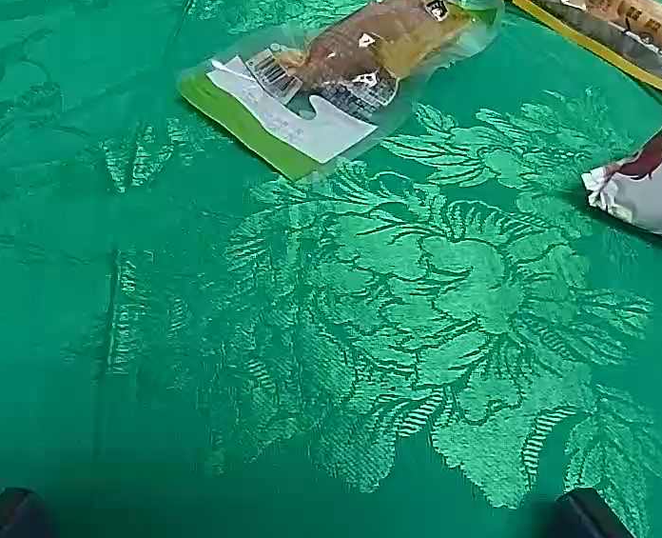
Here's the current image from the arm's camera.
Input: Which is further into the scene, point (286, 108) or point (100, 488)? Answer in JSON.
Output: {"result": "point (286, 108)"}
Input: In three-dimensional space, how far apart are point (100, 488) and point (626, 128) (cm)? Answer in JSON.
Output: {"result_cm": 21.8}
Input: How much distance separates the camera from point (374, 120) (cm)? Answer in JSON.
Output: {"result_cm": 19.5}
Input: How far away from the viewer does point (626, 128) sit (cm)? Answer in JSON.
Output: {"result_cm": 20.8}
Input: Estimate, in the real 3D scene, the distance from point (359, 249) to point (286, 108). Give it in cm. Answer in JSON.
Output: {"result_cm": 6.6}
